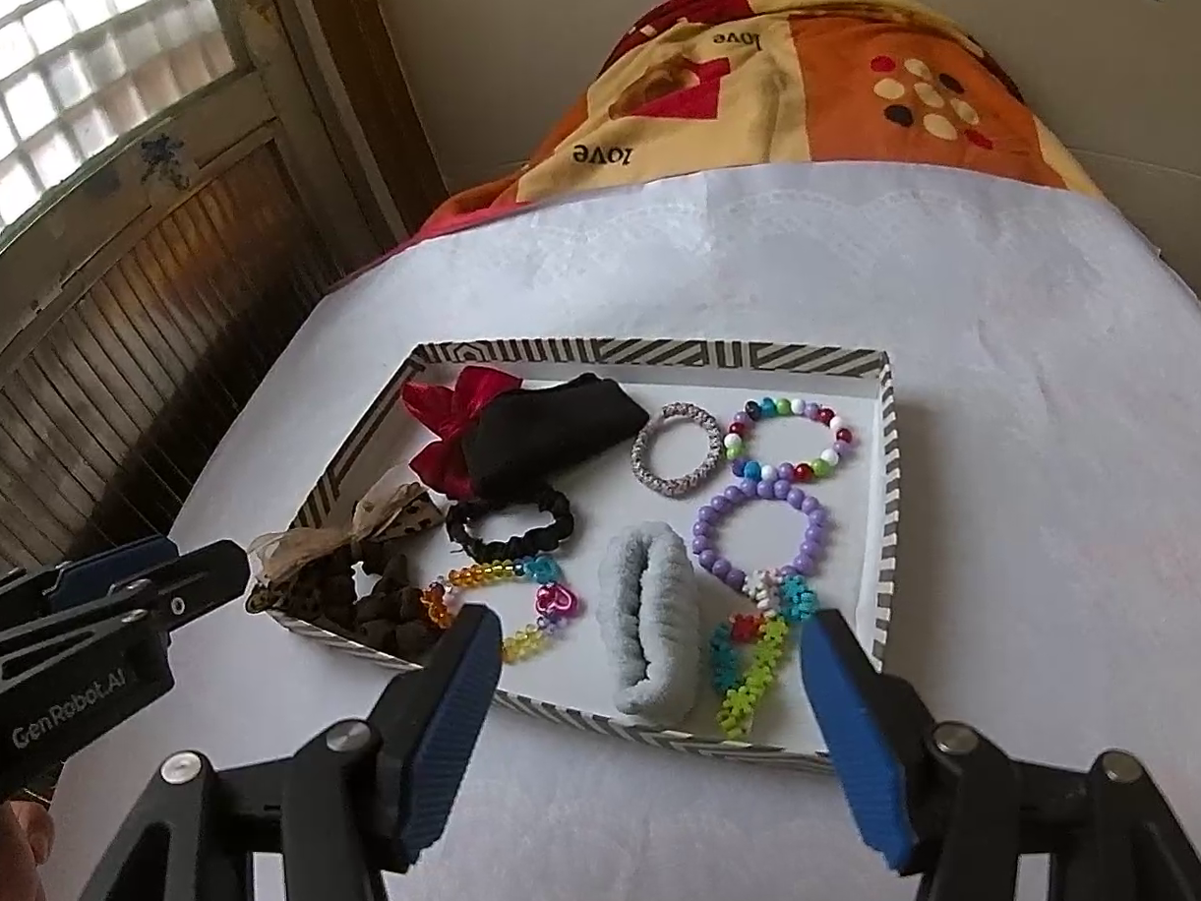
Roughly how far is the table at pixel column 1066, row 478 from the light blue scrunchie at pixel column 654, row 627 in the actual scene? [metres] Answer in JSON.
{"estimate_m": 0.243}
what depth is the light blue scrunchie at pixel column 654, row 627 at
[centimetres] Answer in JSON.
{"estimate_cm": 22.9}
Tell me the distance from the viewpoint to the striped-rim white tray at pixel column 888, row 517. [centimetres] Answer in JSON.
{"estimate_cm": 26.0}
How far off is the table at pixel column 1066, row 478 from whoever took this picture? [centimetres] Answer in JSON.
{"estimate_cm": 27.8}
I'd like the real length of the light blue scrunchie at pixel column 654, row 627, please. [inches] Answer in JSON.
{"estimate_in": 3.3}
